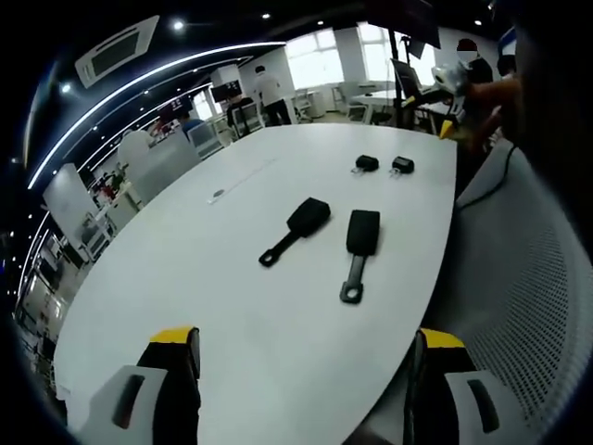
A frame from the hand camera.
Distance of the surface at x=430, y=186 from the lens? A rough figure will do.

37 centimeters

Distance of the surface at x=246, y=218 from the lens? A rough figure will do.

43 centimeters

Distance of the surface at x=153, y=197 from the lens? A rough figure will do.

86 centimeters

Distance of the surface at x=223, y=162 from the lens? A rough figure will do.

80 centimeters

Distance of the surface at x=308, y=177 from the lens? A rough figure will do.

50 centimeters

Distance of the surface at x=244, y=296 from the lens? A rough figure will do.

29 centimeters

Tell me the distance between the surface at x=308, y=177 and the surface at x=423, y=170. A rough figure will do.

31 centimeters

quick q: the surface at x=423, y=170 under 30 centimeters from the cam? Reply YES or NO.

NO

